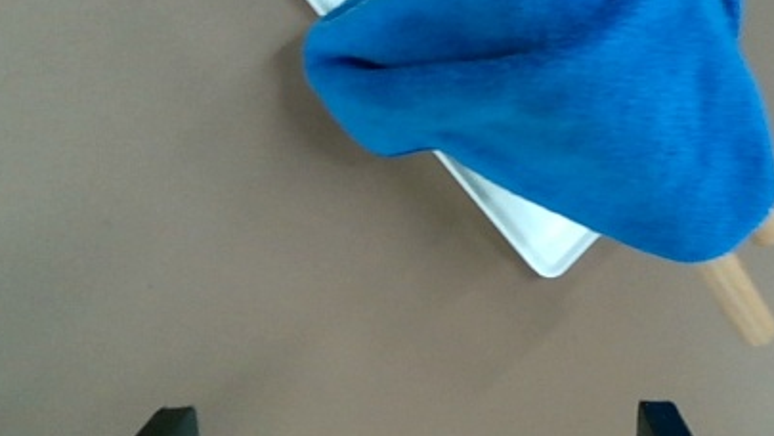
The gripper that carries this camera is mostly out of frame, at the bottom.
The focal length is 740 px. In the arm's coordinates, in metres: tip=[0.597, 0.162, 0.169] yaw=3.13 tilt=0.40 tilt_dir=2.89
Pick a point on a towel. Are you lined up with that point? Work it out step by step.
Towel: at (549, 44)
Spot straight below the gripper: (294, 217)
Error right in the image ≈ 0.052 m
Error up in the image ≈ 0.079 m
Image right, in the arm's axes = (cos(yaw), sin(yaw)) = (cos(3.13), sin(3.13)) = (-1.000, 0.012)
Image up, in the arm's axes = (-sin(yaw), cos(yaw)) = (-0.012, -1.000)
Move = error right * image right + error up * image up = 0.052 * (-1.000, 0.012) + 0.079 * (-0.012, -1.000) = (-0.053, -0.078) m
Goal = tip + move = (0.597, 0.162) + (-0.053, -0.078) = (0.544, 0.084) m
Length of the move = sqrt((-0.053)^2 + (-0.078)^2) = 0.094 m
Lined up (within 0.02 m)? 0.094 >= 0.02, so no
